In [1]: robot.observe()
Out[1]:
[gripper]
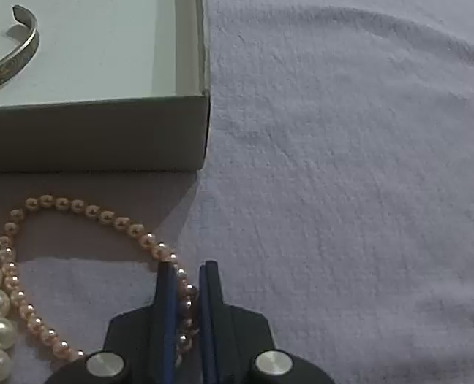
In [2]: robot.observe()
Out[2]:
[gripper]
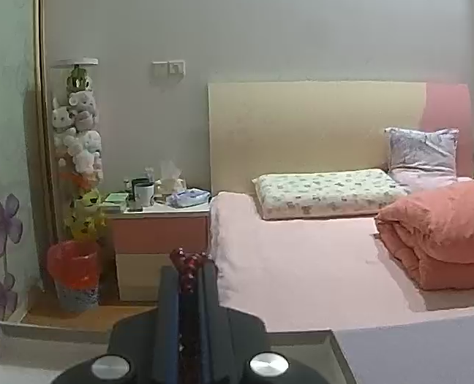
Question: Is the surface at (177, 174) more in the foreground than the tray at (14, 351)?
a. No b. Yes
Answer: a.

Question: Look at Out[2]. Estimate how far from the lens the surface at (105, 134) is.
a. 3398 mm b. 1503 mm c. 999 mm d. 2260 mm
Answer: d.

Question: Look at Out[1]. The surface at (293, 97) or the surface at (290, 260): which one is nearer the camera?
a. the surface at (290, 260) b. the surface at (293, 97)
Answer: a.

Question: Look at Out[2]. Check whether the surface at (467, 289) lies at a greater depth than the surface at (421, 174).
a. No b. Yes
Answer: a.

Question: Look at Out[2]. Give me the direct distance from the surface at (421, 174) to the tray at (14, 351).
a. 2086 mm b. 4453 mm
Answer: a.

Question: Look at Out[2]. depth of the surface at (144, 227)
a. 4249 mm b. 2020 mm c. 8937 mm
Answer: b.

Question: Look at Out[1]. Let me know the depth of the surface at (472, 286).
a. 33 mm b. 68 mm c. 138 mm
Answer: c.

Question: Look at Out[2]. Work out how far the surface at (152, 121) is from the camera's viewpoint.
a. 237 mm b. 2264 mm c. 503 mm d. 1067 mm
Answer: b.

